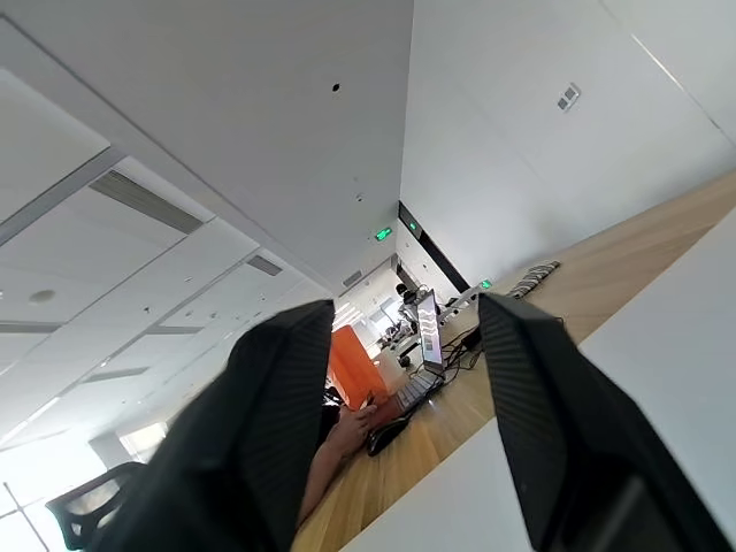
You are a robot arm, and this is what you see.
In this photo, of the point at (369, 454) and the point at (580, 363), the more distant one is the point at (369, 454).
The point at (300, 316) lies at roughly 0.081 m from the camera.
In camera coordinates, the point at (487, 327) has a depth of 0.094 m.
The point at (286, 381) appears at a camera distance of 0.069 m.
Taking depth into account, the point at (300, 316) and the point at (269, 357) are 0.016 m apart.
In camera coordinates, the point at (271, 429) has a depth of 0.063 m.
